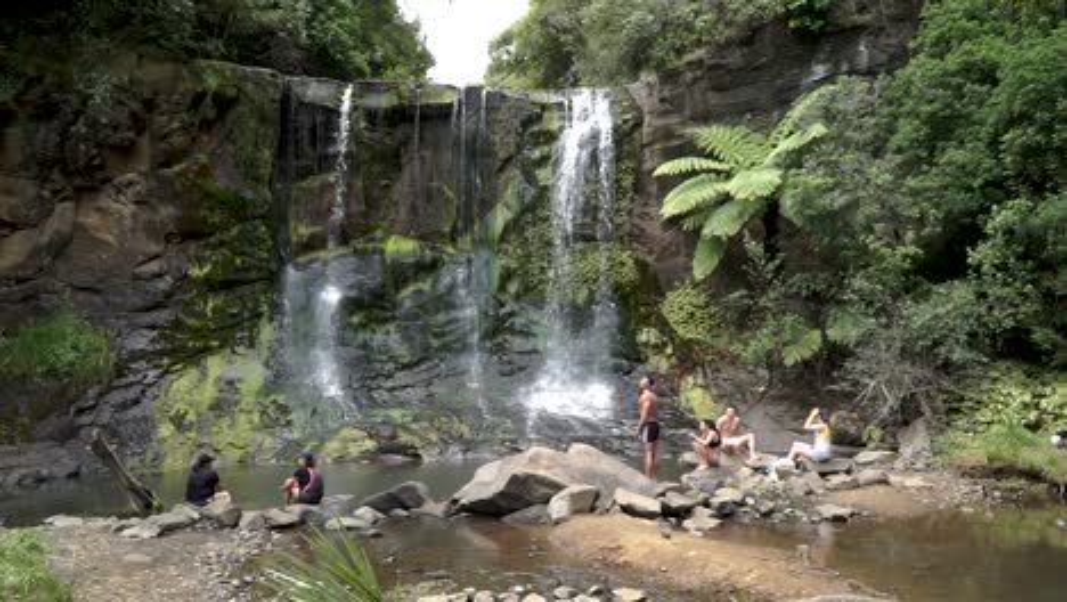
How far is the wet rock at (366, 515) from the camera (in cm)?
1025.4
